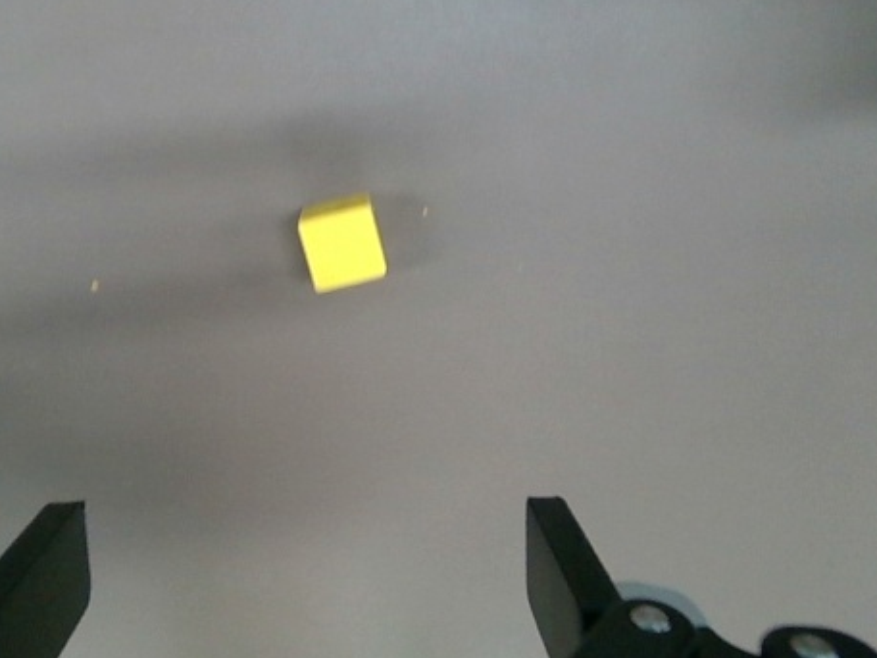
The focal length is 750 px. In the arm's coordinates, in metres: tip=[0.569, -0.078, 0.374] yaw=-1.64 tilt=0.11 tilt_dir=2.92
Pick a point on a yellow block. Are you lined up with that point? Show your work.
Yellow block: pixel (341, 239)
Where the gripper would land: (343, 219)
Offset right in the picture ≈ -0.002 m
Offset up in the picture ≈ -0.013 m
Picture right, in the arm's axes = (cos(yaw), sin(yaw)) = (cos(-1.64), sin(-1.64)) = (-0.069, -0.998)
Picture up, in the arm's axes = (-sin(yaw), cos(yaw)) = (0.998, -0.069)
Move = offset right · picture right + offset up · picture up = -0.002 · (-0.069, -0.998) + (-0.013) · (0.998, -0.069) = (-0.013, 0.003) m
Goal = tip + move = (0.569, -0.078) + (-0.013, 0.003) = (0.556, -0.075) m
Distance to move = √((-0.013)² + 0.003²) = 0.013 m
Lined up (within 0.02 m)? 0.013 < 0.02, so yes
